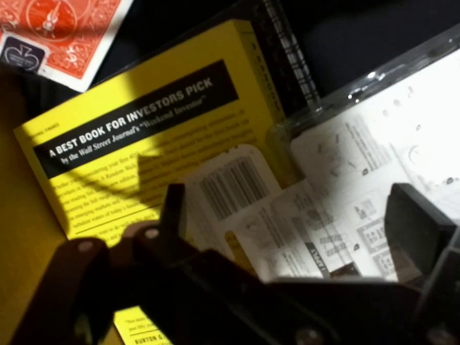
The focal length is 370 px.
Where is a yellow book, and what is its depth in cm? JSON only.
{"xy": [120, 172], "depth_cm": 19.9}
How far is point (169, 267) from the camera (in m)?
0.096
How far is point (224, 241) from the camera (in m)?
0.186
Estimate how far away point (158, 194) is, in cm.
19.7
